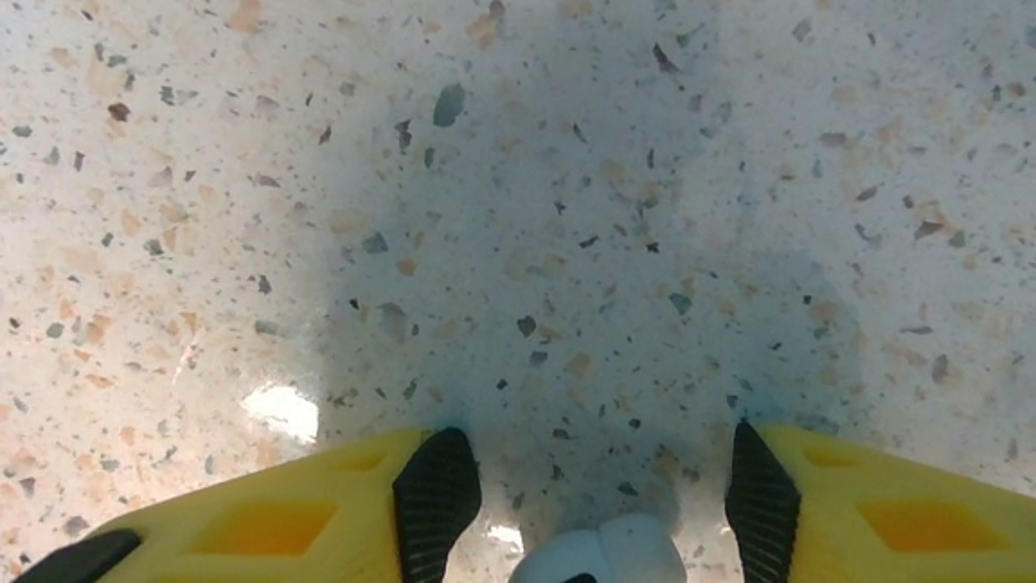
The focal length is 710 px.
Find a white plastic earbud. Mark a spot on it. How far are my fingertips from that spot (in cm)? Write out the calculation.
Where the fingertips would meet: at (588, 456), depth ≈ 9.3 cm
White plastic earbud: at (617, 569), depth ≈ 8.8 cm
Ahead = object depth − fingertip depth = 8.8 − 9.3 = -0.5 cm
Right of the fingertips ≈ 0.4 cm
Down from the fingertips ≈ 1.3 cm
Straight-line distance = √(ahead² + right² + down²) = √((-0.5)² + 0.4² + 1.3²) = 1.4 cm
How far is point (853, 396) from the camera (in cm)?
9.1
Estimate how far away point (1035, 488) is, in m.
0.093
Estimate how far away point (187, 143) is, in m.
0.087
